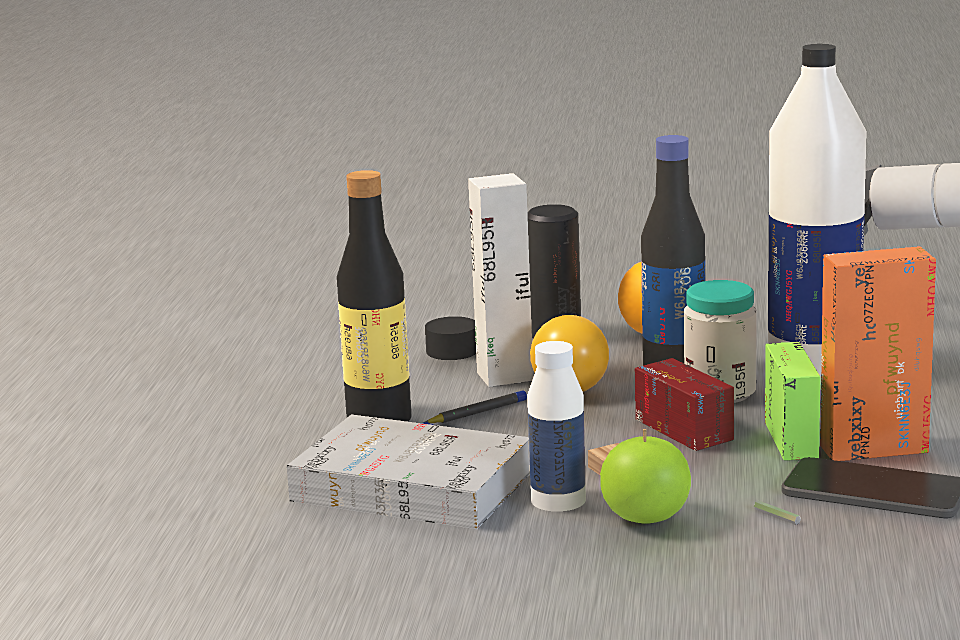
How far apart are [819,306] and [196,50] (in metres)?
1.979

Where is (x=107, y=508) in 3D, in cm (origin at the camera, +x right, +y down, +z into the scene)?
(-31.1, 15.7, 158.5)

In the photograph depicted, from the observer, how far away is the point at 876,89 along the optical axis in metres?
2.943

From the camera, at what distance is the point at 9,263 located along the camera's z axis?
226.3cm

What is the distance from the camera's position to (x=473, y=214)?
1.781 meters

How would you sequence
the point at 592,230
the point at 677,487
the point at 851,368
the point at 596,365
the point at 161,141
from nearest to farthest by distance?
the point at 677,487 → the point at 851,368 → the point at 596,365 → the point at 592,230 → the point at 161,141

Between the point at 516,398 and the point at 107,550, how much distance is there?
43.2cm

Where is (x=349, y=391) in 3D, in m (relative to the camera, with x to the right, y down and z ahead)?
(-0.118, 0.065, 1.723)

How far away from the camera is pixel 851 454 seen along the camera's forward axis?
161.1 centimetres

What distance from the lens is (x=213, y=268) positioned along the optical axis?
7.248 feet

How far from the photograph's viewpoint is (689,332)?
1736 millimetres

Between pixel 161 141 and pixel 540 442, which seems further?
pixel 161 141

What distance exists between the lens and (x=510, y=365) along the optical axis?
181.0 centimetres

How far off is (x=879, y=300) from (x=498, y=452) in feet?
1.113

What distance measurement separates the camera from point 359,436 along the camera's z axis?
5.331ft

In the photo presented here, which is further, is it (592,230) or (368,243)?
(592,230)

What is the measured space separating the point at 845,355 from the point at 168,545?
22.69 inches
